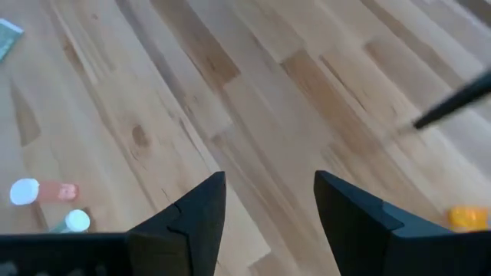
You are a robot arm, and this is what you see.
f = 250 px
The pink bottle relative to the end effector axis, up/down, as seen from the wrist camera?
down: 84 millimetres
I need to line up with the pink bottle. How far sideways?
left: 240 millimetres
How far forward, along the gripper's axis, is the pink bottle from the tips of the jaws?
123 millimetres
